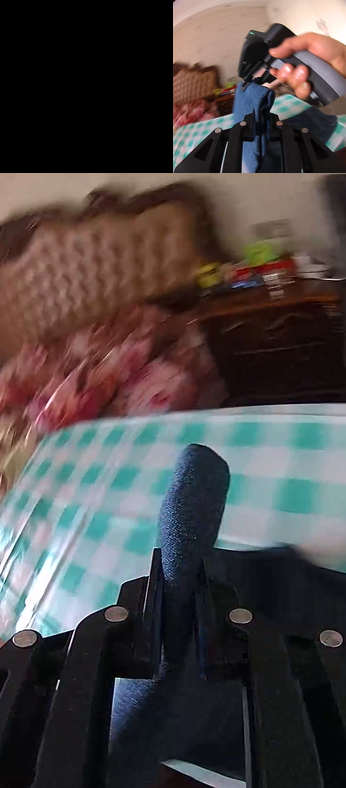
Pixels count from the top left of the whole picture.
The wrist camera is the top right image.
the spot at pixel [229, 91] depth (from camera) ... 1.262 metres
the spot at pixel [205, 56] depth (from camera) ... 1.250 metres
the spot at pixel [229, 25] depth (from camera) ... 1.335 metres
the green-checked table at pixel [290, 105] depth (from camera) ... 0.535 metres
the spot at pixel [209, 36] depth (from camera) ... 1.230 metres
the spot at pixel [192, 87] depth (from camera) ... 1.165 metres
